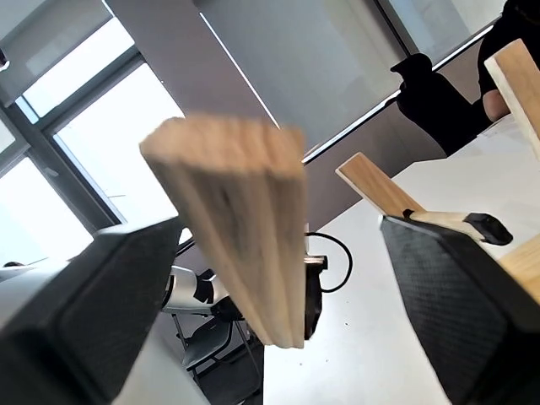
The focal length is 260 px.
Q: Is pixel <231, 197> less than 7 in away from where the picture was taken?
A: Yes
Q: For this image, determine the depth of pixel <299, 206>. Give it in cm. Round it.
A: 8 cm from the camera.
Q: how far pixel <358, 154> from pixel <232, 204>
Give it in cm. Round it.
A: Somewhere around 32 cm.
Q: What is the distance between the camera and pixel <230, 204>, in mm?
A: That's 75 mm.
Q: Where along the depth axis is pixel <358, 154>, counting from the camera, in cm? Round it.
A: Roughly 35 cm.
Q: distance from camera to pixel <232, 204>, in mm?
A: Around 75 mm.
